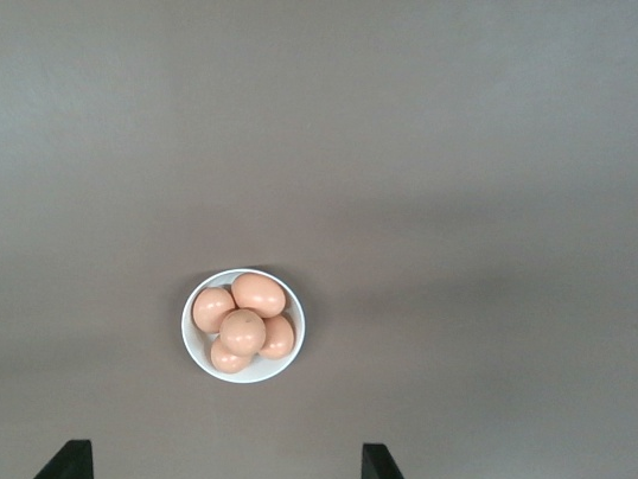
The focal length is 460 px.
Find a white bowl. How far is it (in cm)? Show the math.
Location: (262, 368)
Endpoints: (182, 325), (304, 325)
Span in the image = 304 - 182 = 122 px
True span ~ 12.0 cm
Depth = focal length * true span / span in the image = 460 * 12.0 / 122 = 45.2 cm
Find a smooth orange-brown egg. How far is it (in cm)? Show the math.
Location: (280, 338)
Endpoints: (274, 358), (282, 315)
Span in the image = sqrt((282 - 274)**2 + (358 - 315)**2) = 44 px
True span ~ 4.3 cm
Depth = focal length * true span / span in the image = 460 * 4.3 / 44 = 45.0 cm
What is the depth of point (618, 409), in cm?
52.7
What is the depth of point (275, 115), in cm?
42.7
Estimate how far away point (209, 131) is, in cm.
43.1
